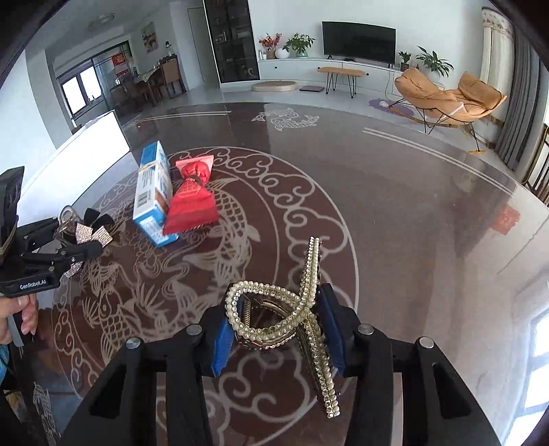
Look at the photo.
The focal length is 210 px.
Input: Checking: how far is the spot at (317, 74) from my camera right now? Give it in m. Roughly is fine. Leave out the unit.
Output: 2.18
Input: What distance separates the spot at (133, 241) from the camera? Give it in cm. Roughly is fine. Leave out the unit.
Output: 17
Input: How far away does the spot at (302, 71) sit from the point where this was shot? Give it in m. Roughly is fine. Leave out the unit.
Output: 2.24
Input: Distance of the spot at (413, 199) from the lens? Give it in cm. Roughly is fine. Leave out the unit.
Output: 17
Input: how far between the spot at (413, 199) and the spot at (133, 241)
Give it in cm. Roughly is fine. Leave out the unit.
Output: 27
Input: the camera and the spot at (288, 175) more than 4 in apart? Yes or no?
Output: yes
